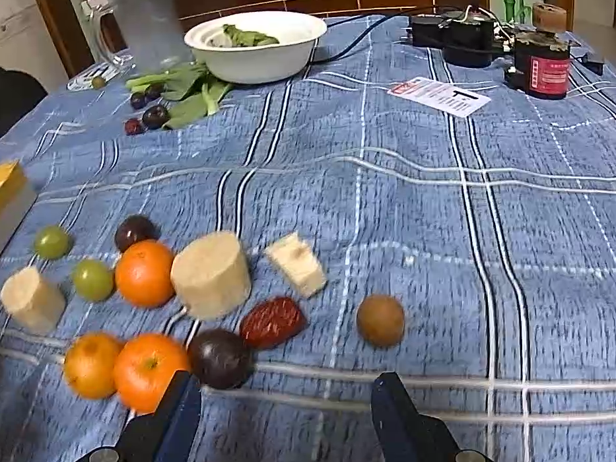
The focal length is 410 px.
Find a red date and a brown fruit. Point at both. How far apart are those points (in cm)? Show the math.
Red date: pixel (273, 322), depth: about 17.5 cm
Brown fruit: pixel (380, 322), depth: about 16.3 cm
Gap in the image plane: about 4.5 cm
Depth gap = 17.5 - 16.3 = 1.2 cm
Straight-line distance = sqrt(gap in the image plane^2 + depth gap^2) = sqrt(4.5^2 + 1.2^2) = 4.7 cm
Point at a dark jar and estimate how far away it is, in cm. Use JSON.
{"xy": [545, 68], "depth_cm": 27.5}
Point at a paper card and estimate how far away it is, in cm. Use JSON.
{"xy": [442, 96], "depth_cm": 31.6}
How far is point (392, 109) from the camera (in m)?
0.31
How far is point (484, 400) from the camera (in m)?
0.14
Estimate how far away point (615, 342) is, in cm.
13.8
